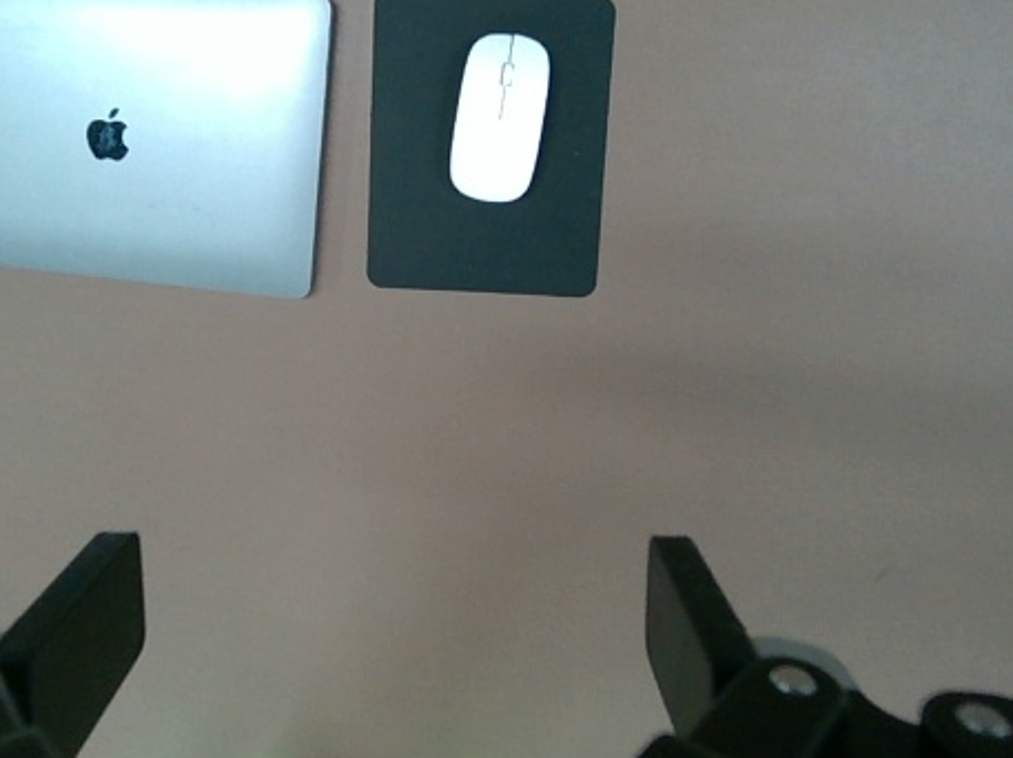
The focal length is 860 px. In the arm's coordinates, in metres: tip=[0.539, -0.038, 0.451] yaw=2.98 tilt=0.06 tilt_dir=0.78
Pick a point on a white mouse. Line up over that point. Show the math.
White mouse: pixel (497, 134)
Where the gripper would land: (456, 255)
Offset right in the picture: about 0.030 m
Offset up in the picture: about 0.086 m
Picture right, in the arm's axes = (cos(yaw), sin(yaw)) = (cos(2.98), sin(2.98)) = (-0.987, 0.161)
Picture up, in the arm's axes = (-sin(yaw), cos(yaw)) = (-0.161, -0.987)
Move = offset right * picture right + offset up * picture up = 0.030 * (-0.987, 0.161) + 0.086 * (-0.161, -0.987) = (-0.043, -0.080) m
New position = tip + move = (0.539, -0.038) + (-0.043, -0.080) = (0.496, -0.118) m
Distance to move = sqrt((-0.043)^2 + (-0.080)^2) = 0.091 m
Lined up already (within 0.02 m)? 0.091 >= 0.02, so no
